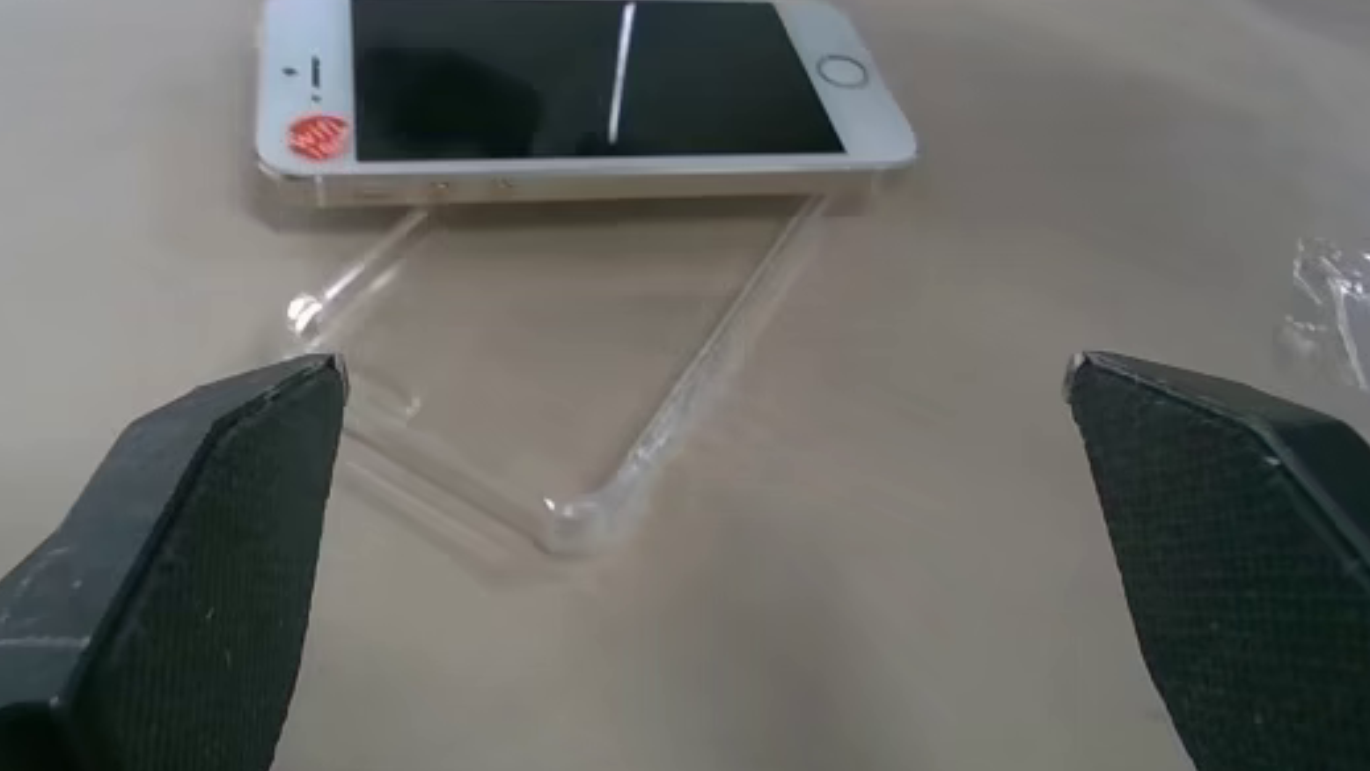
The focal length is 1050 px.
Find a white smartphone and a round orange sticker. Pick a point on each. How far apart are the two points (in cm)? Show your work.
White smartphone: pixel (402, 93), depth ≈ 18.1 cm
Round orange sticker: pixel (315, 133), depth ≈ 17.1 cm
Gap in the image plane ≈ 1.5 cm
Depth gap = 18.1 - 17.1 = 1.0 cm
Straight-line distance = √(gap in the image plane² + depth gap²) = √(1.5² + 1.0²) = 1.8 cm
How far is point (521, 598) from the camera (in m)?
0.13
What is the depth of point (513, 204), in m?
0.18
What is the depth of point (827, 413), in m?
0.16
